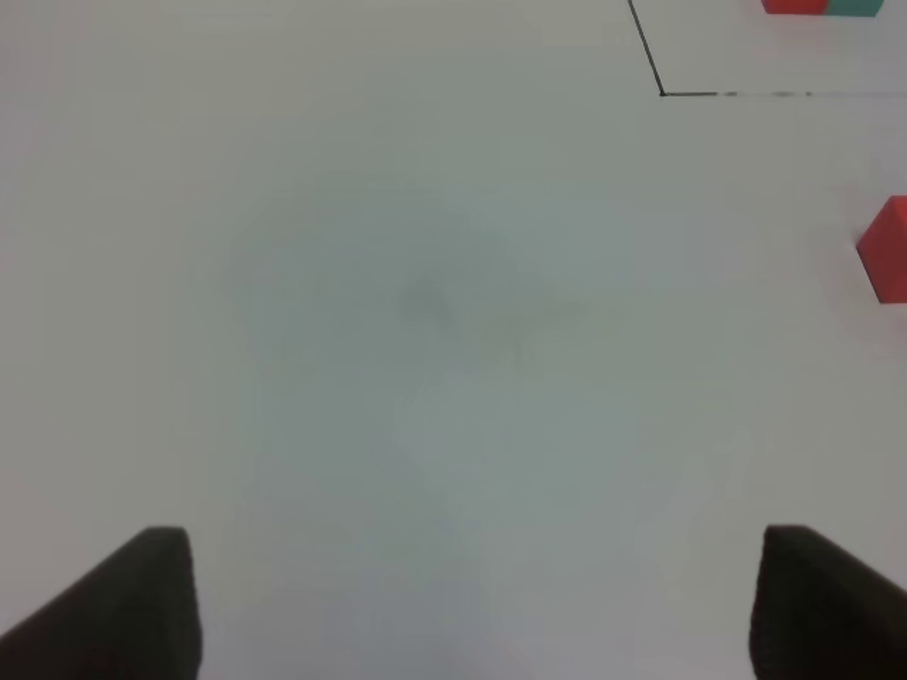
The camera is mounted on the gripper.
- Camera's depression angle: 56°
